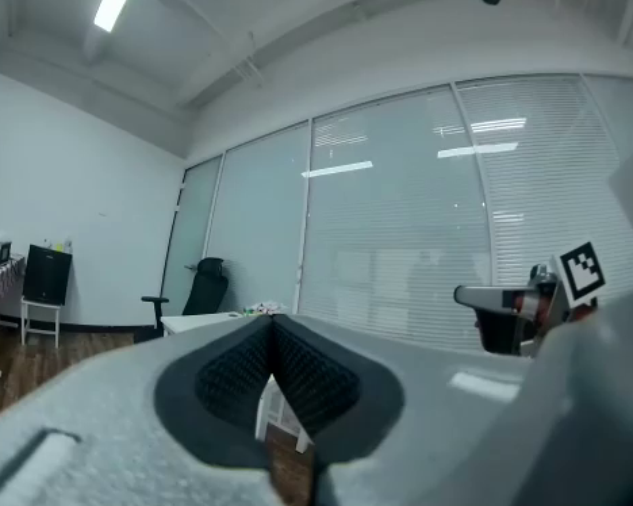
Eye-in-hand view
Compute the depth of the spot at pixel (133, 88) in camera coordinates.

Close to 1.46 m.

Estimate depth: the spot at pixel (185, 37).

I'd estimate 1.19 m.

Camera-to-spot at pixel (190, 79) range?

1.78 m, roughly.

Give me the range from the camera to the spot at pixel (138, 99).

About 1.58 m.

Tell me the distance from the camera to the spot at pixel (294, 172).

Looks like 1.53 m.

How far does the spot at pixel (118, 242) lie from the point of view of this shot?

1.70 m.

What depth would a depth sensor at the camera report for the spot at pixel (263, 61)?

About 1.79 m from the camera.

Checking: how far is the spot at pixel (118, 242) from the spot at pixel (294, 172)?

Roughly 2.21 m.

